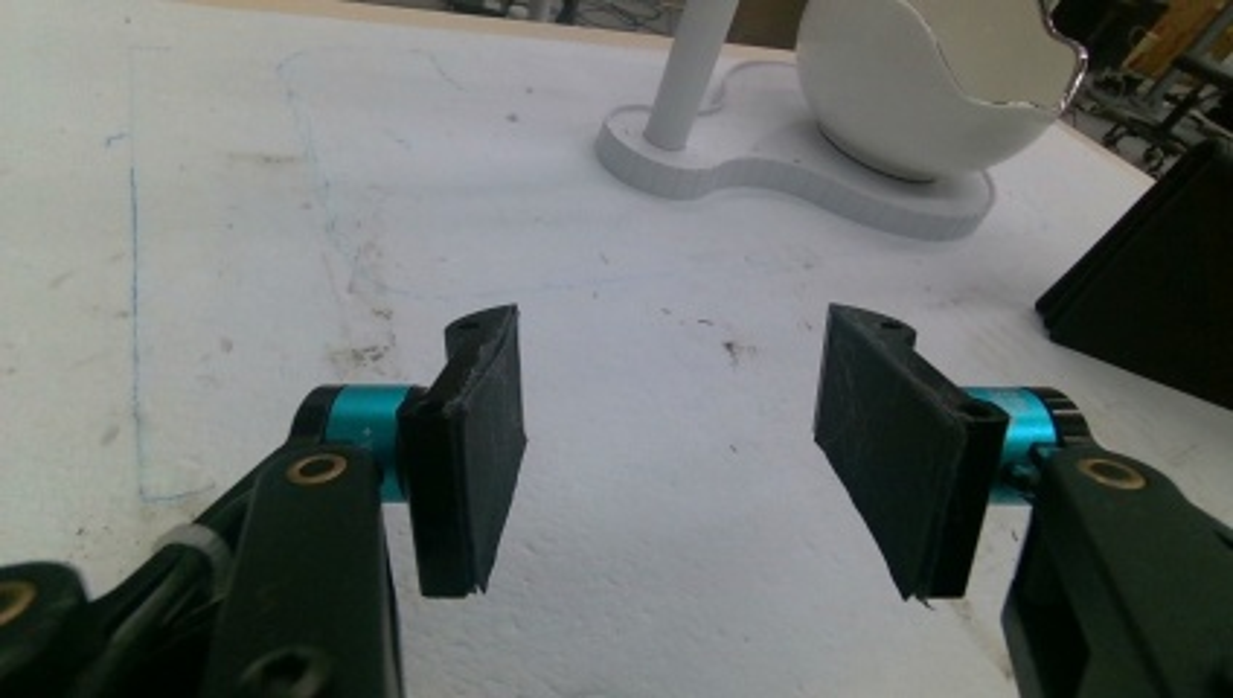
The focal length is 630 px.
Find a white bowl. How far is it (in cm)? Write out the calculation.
Position in the image: (940, 79)
Edges: (804, 90), (1074, 90)
Size in the image = 1074 - 804 = 270 px
Actual size ≈ 12.7 cm
Distance from the camera = focal length * actual size / size in the image = 630 * 12.7 / 270 = 29.6 cm
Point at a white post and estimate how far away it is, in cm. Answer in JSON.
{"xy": [661, 135], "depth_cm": 28.1}
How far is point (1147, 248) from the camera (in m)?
0.261
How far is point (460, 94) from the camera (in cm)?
29.6
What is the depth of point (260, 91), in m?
0.254
